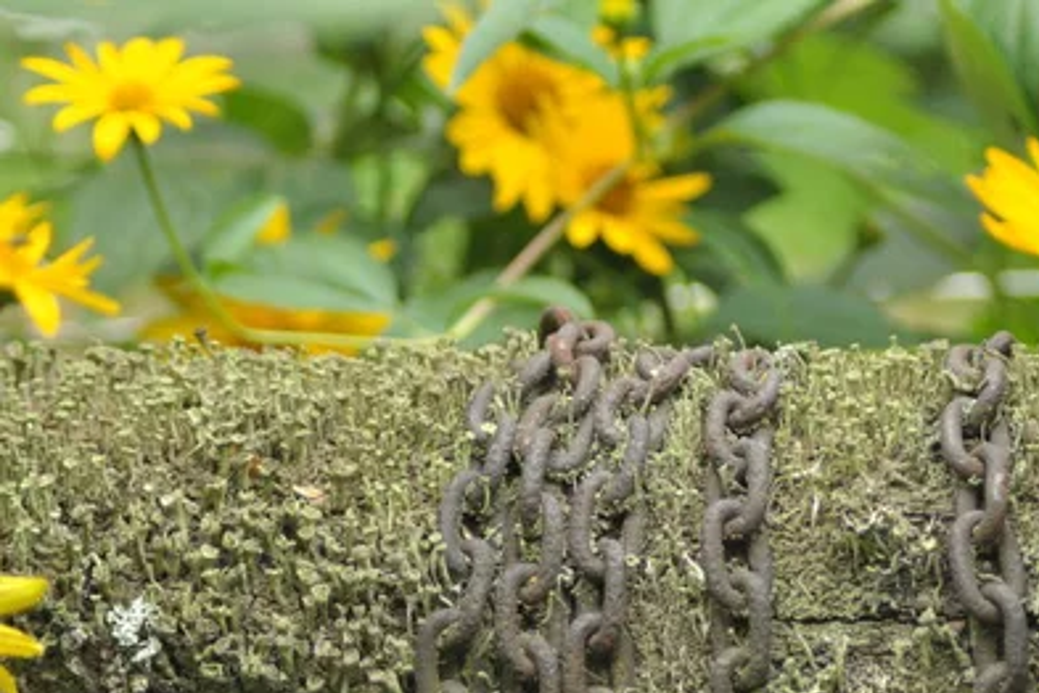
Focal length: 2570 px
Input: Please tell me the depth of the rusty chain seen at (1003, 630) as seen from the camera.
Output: Estimated at 0.49 meters.
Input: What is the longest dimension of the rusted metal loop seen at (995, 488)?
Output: Probably 0.02 meters.
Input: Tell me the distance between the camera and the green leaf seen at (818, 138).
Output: It's roughly 0.65 meters from the lens.
